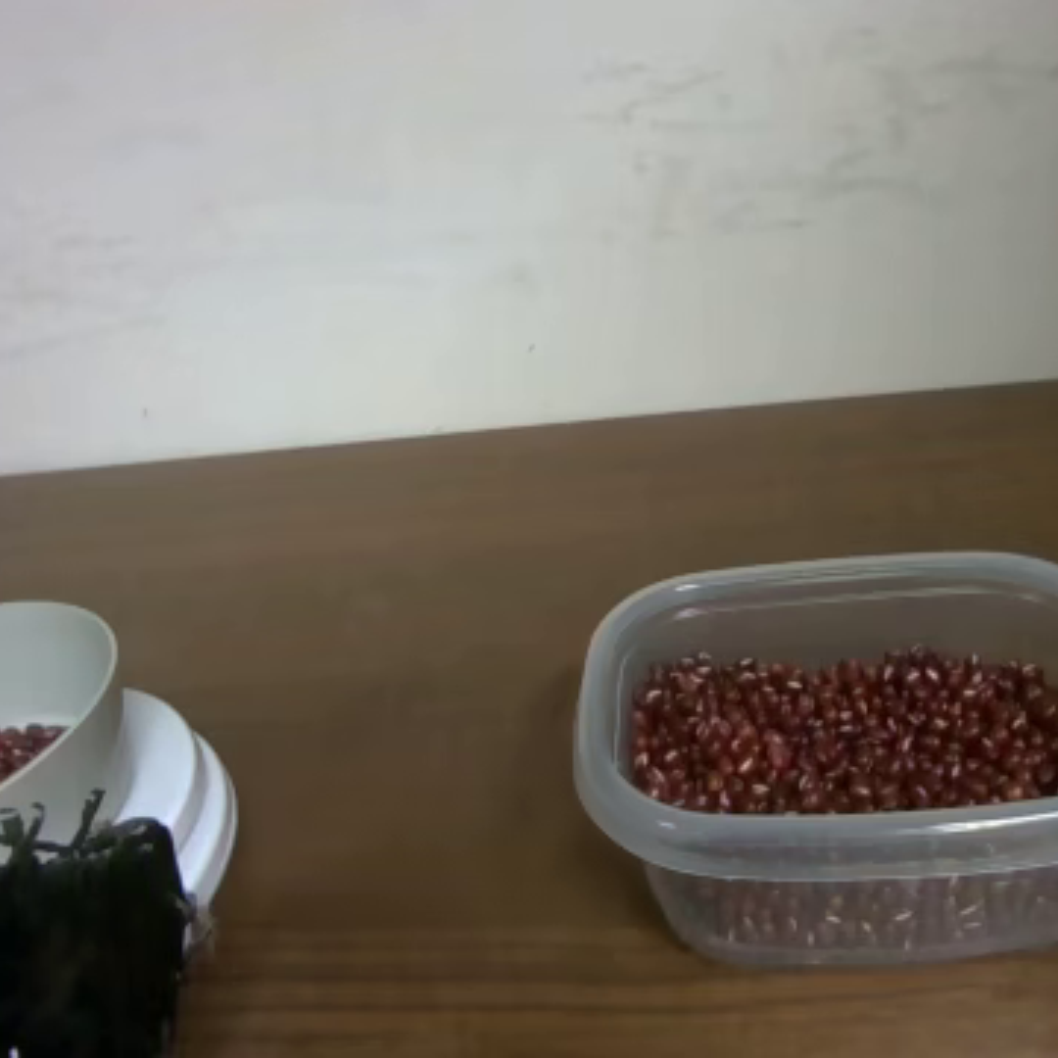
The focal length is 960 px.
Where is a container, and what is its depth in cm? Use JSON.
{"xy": [950, 883], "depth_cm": 23.4}
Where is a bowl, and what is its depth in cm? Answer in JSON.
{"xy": [10, 662], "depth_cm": 32.5}
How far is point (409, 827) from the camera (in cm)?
33.3
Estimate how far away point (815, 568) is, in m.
0.314
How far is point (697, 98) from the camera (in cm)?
53.7
